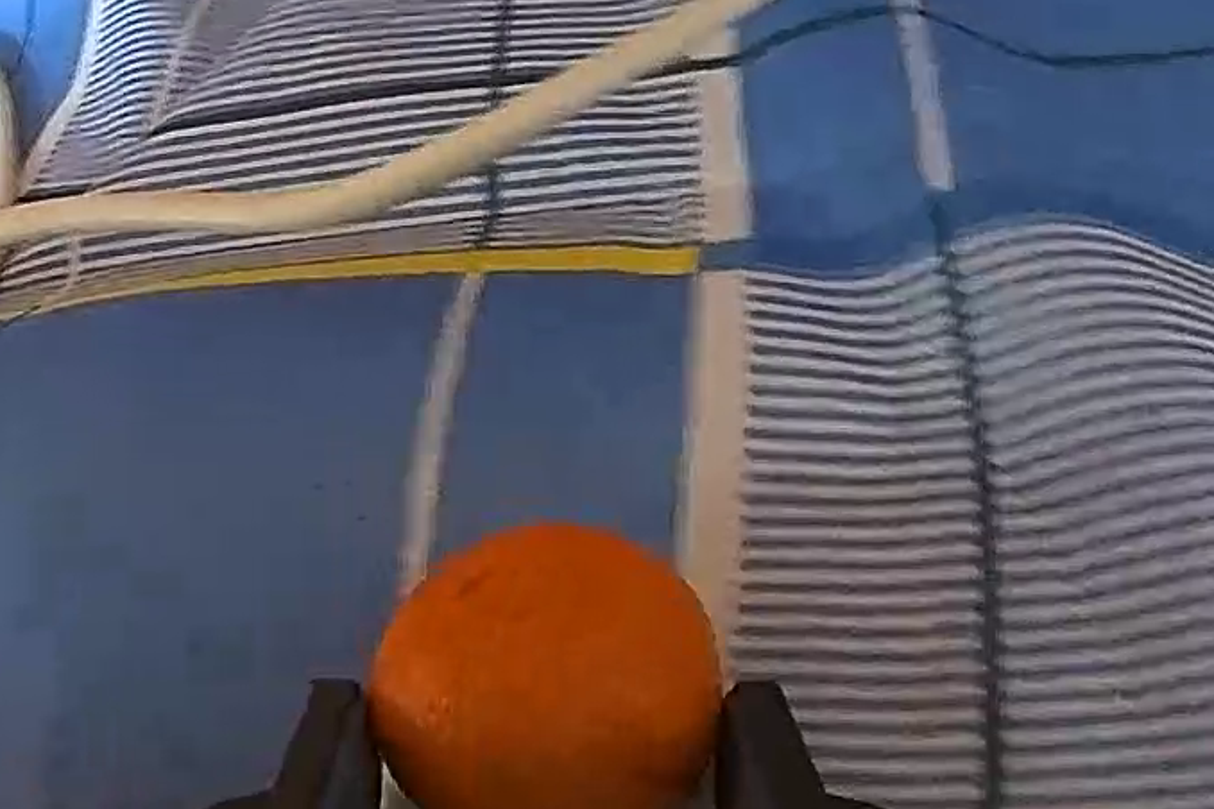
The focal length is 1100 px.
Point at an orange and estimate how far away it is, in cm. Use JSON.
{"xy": [547, 689], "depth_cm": 10.9}
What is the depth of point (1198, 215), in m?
0.150
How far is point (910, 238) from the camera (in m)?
0.160
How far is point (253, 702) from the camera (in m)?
0.147
